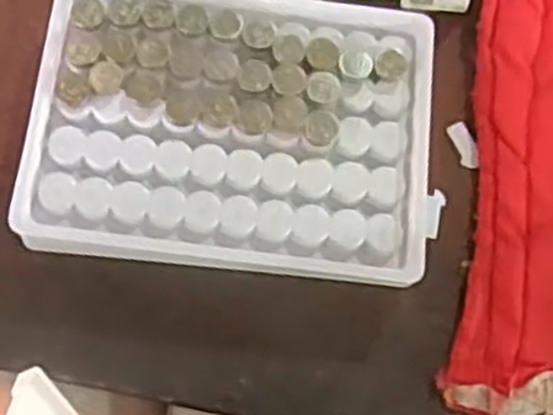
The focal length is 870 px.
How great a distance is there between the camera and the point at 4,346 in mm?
276

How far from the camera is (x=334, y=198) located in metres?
0.285

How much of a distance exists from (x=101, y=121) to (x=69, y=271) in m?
0.053

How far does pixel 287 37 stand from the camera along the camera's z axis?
11.49 inches

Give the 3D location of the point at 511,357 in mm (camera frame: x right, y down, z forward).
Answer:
(75, 48, 289)

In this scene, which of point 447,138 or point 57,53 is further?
point 447,138

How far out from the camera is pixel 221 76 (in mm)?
286

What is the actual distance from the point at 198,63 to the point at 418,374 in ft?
0.409

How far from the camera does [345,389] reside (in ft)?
0.948

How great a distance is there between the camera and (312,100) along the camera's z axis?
28.6 centimetres

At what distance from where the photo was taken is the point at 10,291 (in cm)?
28.4

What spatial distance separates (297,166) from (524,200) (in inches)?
3.20

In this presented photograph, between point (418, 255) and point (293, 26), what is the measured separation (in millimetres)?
87

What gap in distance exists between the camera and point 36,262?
290 mm

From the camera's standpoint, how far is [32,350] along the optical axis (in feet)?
0.916

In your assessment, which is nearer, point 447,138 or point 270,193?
point 270,193

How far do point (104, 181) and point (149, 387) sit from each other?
68mm

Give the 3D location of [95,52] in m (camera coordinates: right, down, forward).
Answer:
(-0.060, -0.052, 0.282)

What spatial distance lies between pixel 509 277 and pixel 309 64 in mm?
97

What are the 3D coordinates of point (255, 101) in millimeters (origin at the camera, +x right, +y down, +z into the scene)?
(-7, -35, 283)
